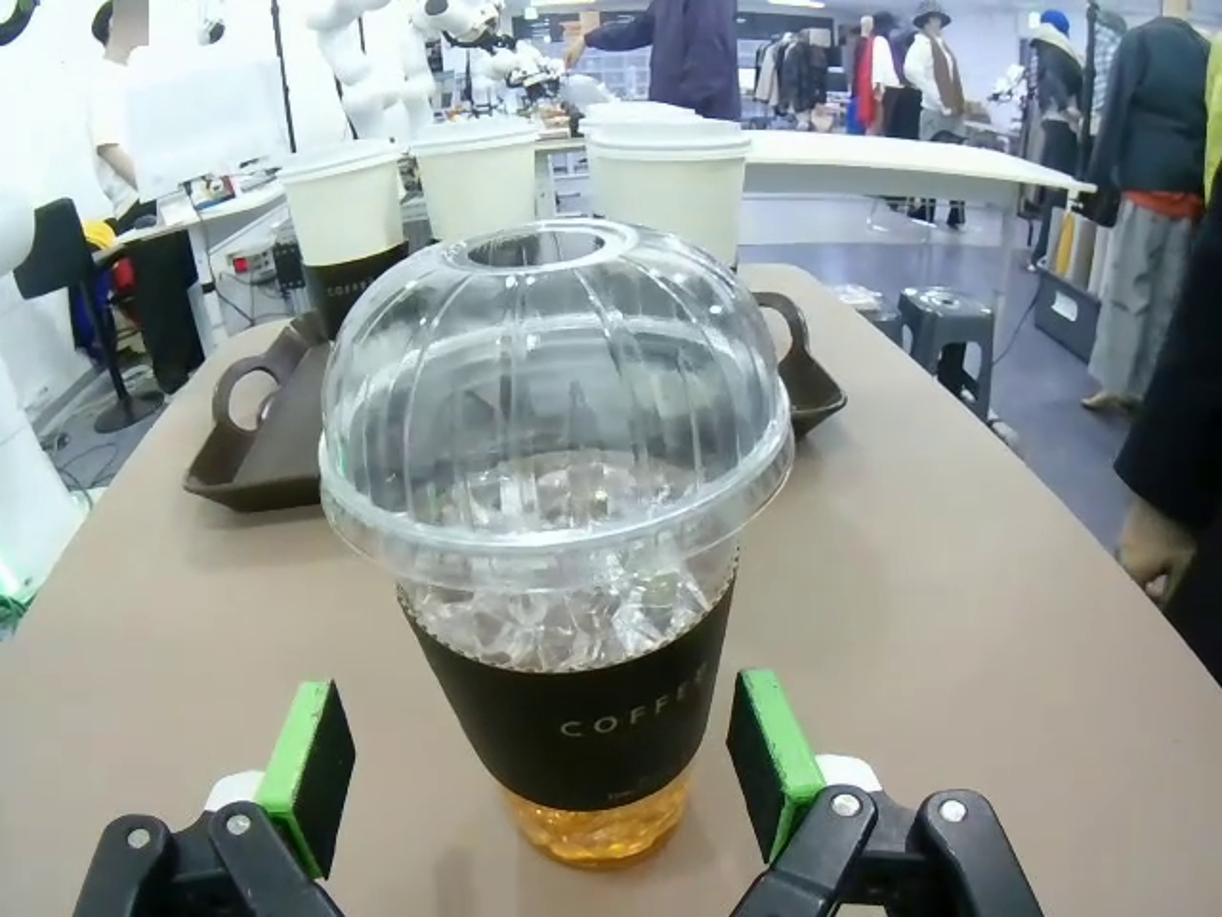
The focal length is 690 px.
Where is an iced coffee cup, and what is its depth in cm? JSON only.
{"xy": [558, 438], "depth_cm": 10.1}
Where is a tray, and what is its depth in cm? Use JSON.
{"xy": [249, 459], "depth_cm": 40.5}
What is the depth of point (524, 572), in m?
0.100
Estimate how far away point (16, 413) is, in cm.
47.8
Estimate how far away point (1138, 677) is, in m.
0.221
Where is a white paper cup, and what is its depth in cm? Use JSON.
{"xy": [478, 163], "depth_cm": 40.4}
